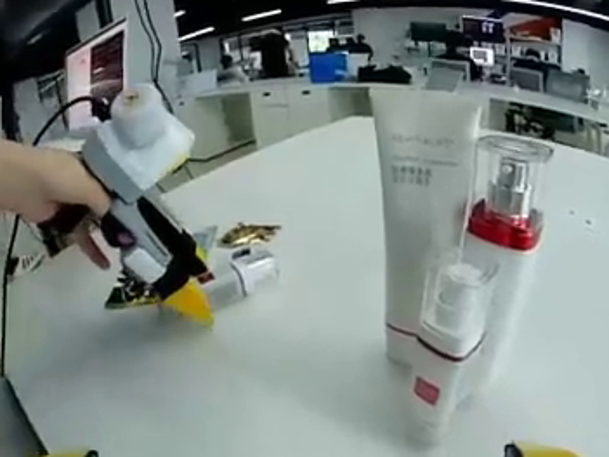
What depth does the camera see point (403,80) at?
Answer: around 2428 mm
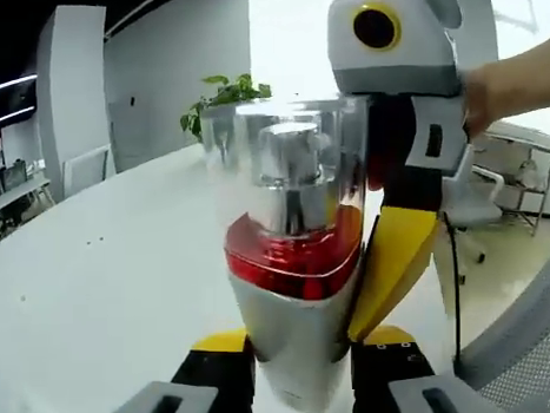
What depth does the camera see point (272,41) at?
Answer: around 2079 mm
